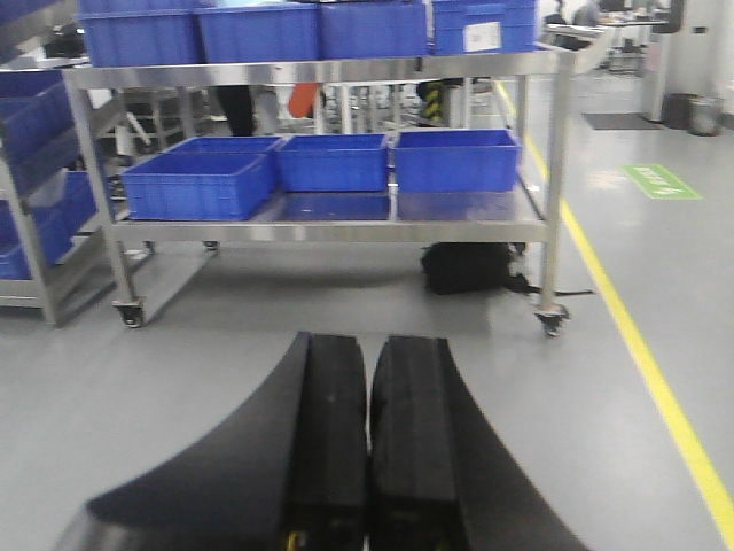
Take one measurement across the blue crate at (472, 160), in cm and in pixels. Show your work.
True size ≈ 41.4 cm
Edge pixels: (395, 161), (516, 160)
Size in pixels = √((516 - 395)² + (161 - 160)²) = 121 px
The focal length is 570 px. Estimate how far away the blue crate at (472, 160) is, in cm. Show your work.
Distance from the camera = focal length · true size / size in pixels = 570 · 41.4 / 121 = 195.0 cm
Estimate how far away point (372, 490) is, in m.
0.074
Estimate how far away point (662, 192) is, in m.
3.354
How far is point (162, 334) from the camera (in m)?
2.028
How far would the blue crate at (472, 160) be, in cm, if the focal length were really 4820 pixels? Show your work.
Distance from the camera = focal length · true size / size in pixels = 4820 · 41.4 / 121 = 1649.2 cm
